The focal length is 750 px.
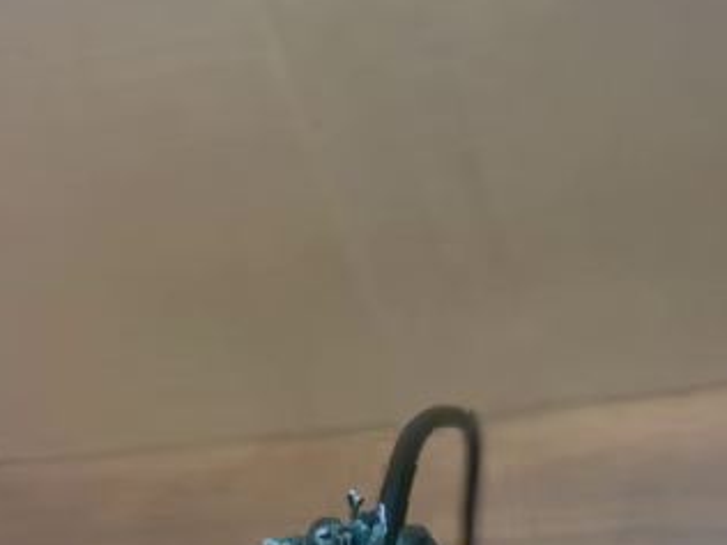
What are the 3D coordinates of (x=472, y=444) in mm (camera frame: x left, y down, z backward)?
(-114, 180, -771)

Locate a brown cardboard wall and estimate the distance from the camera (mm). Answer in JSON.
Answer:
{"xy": [465, 106], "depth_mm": 622}

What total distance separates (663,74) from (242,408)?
0.592 metres

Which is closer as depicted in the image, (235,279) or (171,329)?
(235,279)

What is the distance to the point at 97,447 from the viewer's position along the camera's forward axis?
1.021 meters

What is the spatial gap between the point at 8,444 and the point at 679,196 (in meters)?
0.956

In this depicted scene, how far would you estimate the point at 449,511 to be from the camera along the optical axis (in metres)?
0.707

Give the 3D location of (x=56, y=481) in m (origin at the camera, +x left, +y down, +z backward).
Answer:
(0.417, 0.285, -1.023)

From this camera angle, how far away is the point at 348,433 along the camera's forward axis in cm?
86.6

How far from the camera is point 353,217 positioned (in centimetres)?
71.2

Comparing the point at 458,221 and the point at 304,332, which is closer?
the point at 458,221

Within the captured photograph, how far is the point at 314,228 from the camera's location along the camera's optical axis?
0.731 meters

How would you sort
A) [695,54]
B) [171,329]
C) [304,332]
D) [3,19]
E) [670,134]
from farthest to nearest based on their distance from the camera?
[171,329] > [304,332] > [3,19] > [670,134] > [695,54]

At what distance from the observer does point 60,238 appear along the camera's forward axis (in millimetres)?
832

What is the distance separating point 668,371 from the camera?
708 millimetres

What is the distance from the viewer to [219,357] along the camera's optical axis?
86.4 cm

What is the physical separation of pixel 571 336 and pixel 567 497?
0.152 metres

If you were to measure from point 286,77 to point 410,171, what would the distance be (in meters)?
0.135
